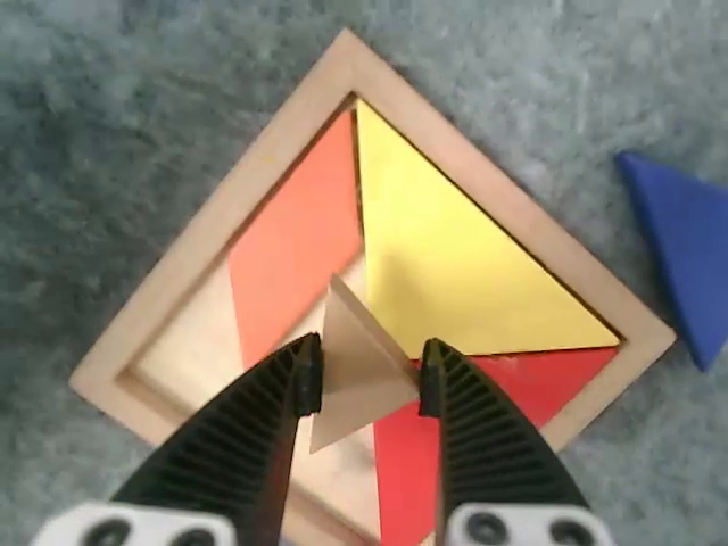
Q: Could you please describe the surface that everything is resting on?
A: It is a mottled grey-green surface.
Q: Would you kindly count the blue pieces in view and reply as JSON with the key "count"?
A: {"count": 1}
Q: what is distance of the point at x=60, y=321 to the camera
A: 150 mm
Q: i need the depth for the tray @ x=172, y=279
A: 140 mm
Q: the point at x=402, y=30 vs the point at x=337, y=480, which is further away
A: the point at x=337, y=480
Q: Need depth of the pale triangle @ x=347, y=330 from the camera.
A: 117 mm
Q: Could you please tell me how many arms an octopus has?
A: An octopus has eight arms.
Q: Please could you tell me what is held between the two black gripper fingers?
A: A pale, wood-coloured triangular piece
